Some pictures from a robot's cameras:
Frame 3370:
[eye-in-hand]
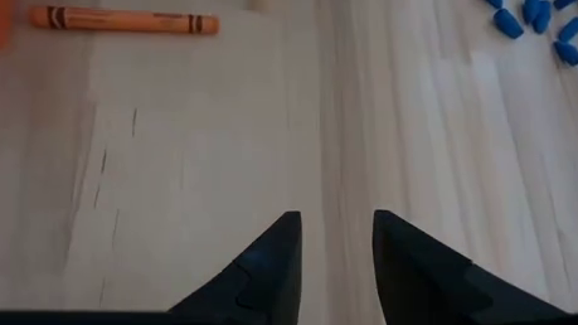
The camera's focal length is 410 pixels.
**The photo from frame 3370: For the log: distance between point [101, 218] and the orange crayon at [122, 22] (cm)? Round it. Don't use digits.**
Nine centimetres

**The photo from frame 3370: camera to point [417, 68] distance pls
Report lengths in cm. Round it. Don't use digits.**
Twenty-six centimetres

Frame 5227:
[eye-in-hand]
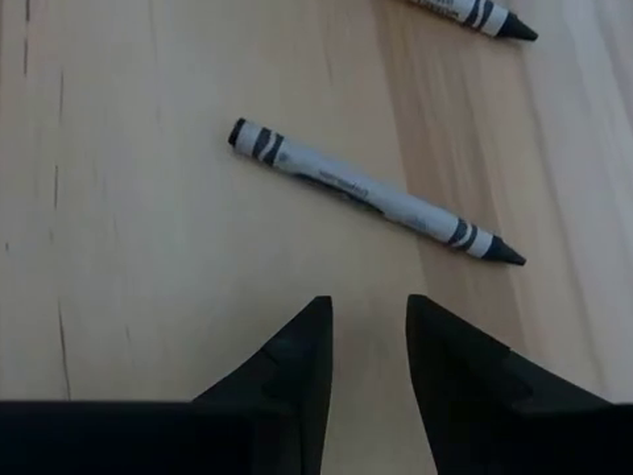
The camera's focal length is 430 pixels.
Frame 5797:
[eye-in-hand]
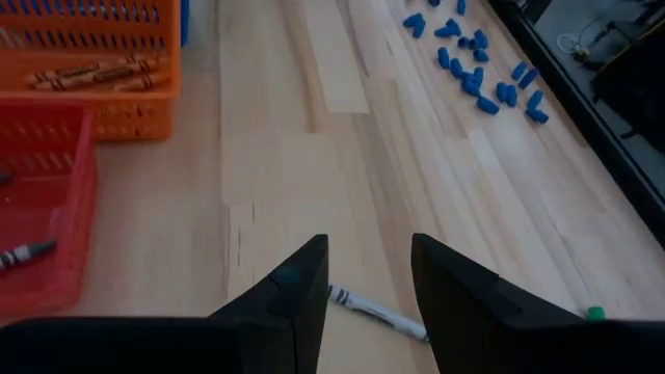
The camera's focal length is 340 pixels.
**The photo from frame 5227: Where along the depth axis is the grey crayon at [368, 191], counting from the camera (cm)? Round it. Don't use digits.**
Twelve centimetres

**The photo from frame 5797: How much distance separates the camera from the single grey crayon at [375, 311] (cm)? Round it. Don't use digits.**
Twenty-two centimetres

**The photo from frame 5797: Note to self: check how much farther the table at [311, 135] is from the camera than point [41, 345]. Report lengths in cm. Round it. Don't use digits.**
Twenty-five centimetres

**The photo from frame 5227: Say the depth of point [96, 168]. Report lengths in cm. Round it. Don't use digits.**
Eleven centimetres

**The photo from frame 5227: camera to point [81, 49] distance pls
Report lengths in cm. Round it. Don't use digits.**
Twelve centimetres

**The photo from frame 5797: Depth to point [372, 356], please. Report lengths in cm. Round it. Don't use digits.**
Twenty centimetres

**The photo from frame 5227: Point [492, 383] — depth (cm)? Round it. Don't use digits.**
Six centimetres

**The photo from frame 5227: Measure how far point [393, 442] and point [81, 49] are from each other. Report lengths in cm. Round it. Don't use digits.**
Thirteen centimetres

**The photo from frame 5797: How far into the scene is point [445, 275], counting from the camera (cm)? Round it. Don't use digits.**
Eight centimetres

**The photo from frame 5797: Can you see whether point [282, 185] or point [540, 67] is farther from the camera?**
Point [540, 67]

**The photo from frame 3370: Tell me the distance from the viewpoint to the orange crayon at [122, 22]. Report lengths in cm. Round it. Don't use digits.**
Nineteen centimetres

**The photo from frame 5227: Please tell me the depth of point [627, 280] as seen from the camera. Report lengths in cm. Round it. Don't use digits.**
Thirteen centimetres

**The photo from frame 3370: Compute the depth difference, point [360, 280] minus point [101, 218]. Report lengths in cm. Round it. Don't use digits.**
Three centimetres

